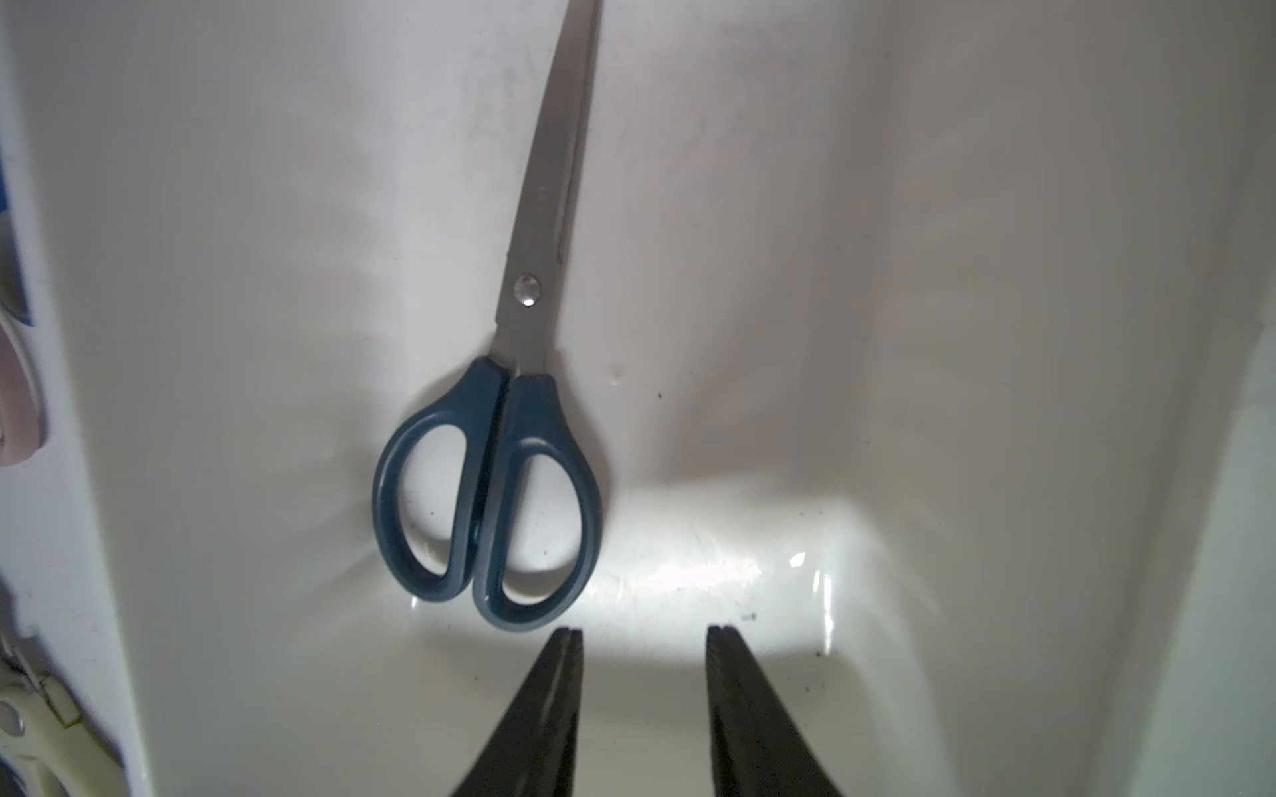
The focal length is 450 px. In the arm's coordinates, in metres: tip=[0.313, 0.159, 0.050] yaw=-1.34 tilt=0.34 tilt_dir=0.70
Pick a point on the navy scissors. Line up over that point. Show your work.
Navy scissors: pixel (502, 408)
Where the gripper would land: (659, 558)
Gap right in the image ≈ -0.044 m
Gap up in the image ≈ 0.042 m
Image right, in the arm's axes = (cos(yaw), sin(yaw)) = (cos(-1.34), sin(-1.34)) = (0.229, -0.973)
Image up, in the arm's axes = (-sin(yaw), cos(yaw)) = (0.973, 0.229)
Move = gap right × image right + gap up × image up = -0.044 × (0.229, -0.973) + 0.042 × (0.973, 0.229) = (0.031, 0.052) m
New position = tip + move = (0.313, 0.159) + (0.031, 0.052) = (0.344, 0.211) m
Distance to move = √(0.031² + 0.052²) = 0.061 m
Lined up to begin with (within 0.02 m)? 0.061 ≥ 0.02, so no
